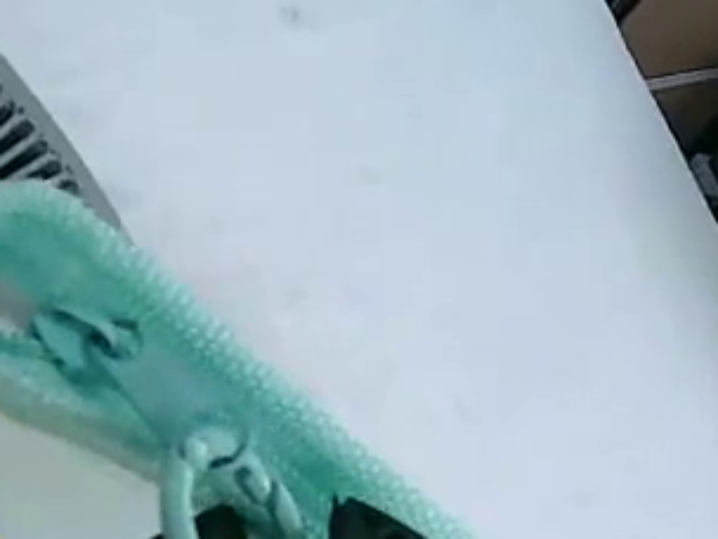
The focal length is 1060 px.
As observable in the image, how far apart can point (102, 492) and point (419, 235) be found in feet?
0.604

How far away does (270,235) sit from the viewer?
1.343ft

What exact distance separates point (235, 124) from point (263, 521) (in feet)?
1.001

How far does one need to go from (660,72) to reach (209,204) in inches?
36.59

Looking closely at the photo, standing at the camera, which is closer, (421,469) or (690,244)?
(421,469)

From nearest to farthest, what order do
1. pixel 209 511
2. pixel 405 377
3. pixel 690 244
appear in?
pixel 209 511
pixel 405 377
pixel 690 244

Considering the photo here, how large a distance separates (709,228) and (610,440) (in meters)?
0.156

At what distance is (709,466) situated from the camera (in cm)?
47.2

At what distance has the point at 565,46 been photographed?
1.828ft

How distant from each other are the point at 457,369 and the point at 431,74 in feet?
0.483

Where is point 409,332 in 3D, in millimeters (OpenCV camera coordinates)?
(20, 25, 424)

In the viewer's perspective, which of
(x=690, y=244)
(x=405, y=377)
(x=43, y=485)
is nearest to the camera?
(x=43, y=485)

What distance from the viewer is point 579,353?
18.32 inches

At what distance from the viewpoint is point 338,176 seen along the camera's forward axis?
0.442 meters

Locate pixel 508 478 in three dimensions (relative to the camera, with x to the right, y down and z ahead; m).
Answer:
(0.059, 0.082, 0.414)

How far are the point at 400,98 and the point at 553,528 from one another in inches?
7.81

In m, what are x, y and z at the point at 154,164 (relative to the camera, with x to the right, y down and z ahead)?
(-0.075, -0.038, 0.394)

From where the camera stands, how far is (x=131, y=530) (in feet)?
1.055

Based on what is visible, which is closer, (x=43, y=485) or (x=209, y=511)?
(x=209, y=511)

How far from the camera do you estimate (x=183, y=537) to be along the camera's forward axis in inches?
4.59

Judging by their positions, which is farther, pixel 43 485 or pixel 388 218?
pixel 388 218

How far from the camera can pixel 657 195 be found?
0.542 metres

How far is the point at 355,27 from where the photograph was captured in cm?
48.6
